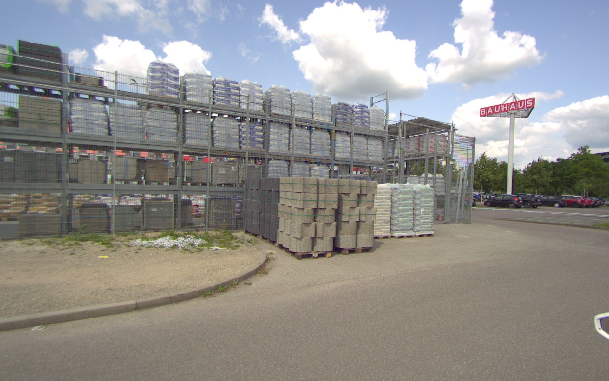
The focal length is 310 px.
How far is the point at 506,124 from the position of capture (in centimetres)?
7003

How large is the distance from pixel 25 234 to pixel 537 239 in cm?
1417

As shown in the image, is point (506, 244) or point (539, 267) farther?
point (506, 244)

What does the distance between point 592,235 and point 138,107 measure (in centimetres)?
1541

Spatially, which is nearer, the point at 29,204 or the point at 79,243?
the point at 79,243

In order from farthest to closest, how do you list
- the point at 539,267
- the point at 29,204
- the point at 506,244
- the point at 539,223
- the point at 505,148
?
the point at 505,148, the point at 539,223, the point at 29,204, the point at 506,244, the point at 539,267

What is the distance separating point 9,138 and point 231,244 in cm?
683

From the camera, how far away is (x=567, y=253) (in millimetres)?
7716

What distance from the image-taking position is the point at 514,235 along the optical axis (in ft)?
34.5

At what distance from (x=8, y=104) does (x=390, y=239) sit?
10.3 meters

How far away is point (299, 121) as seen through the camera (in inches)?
444

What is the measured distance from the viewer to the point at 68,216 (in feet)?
26.5

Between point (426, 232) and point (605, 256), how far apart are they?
4.38 metres

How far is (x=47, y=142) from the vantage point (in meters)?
8.68

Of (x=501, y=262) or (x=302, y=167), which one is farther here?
(x=302, y=167)

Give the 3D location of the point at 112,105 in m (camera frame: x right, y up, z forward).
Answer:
(-4.98, 2.14, 7.98)

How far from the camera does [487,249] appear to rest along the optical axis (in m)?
8.02

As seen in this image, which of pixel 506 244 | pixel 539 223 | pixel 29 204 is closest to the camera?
pixel 506 244

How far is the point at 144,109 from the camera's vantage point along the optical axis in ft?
29.2

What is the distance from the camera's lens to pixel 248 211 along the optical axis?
9.14 meters

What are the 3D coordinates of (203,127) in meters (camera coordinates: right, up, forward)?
(-3.24, 1.96, 9.80)

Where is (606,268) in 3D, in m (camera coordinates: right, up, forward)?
(6.04, -1.46, 6.29)

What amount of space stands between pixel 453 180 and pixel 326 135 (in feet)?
22.9
